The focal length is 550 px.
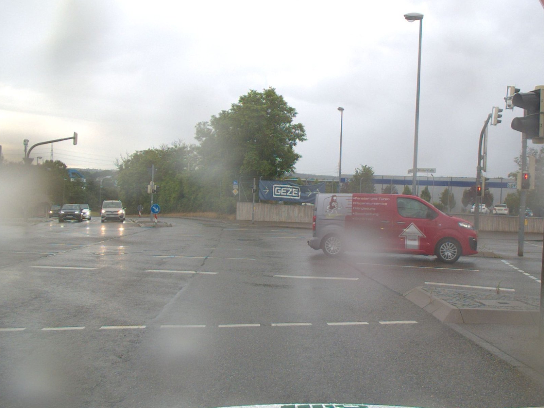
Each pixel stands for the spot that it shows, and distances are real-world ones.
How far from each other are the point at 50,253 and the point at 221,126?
3649 cm

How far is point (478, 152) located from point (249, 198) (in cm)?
2292

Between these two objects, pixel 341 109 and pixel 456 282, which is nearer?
pixel 456 282

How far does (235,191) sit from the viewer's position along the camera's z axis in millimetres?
47688

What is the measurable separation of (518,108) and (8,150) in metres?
38.8

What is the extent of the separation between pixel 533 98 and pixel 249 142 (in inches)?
1728

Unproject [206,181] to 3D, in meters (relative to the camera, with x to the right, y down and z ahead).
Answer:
(-7.85, -2.58, 66.79)

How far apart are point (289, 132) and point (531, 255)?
33303mm

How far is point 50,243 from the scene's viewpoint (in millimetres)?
21117

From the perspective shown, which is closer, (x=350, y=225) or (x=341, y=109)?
(x=350, y=225)

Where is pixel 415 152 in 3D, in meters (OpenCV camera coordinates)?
(5.18, -1.78, 19.66)

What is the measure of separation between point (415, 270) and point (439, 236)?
2895 mm

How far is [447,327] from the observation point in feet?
22.2

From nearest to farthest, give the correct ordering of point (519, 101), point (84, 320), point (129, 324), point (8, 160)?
1. point (519, 101)
2. point (129, 324)
3. point (84, 320)
4. point (8, 160)

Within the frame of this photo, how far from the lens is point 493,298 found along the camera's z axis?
8.21m

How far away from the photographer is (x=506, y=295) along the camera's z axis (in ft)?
28.3

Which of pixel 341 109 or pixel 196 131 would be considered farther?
pixel 196 131

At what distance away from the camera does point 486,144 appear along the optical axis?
30735 millimetres

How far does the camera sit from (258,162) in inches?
1897

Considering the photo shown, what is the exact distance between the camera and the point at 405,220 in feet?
51.2

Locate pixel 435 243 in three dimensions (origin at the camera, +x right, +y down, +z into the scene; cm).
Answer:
(464, 108, 1540)

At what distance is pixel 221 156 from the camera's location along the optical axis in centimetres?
5902

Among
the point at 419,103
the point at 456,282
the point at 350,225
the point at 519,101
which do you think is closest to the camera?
the point at 519,101
